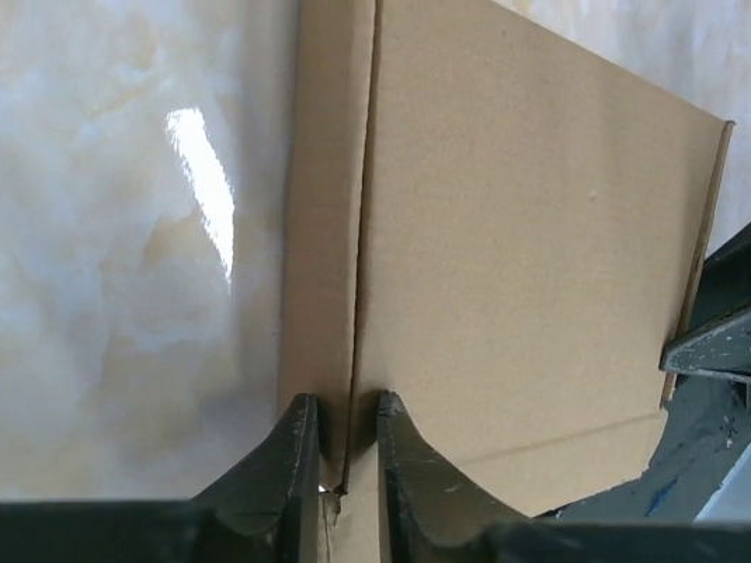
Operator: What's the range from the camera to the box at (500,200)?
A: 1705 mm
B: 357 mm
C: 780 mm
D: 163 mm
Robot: D: 163 mm
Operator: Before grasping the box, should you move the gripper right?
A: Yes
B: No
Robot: A: Yes
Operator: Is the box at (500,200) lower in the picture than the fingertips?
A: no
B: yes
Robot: A: no
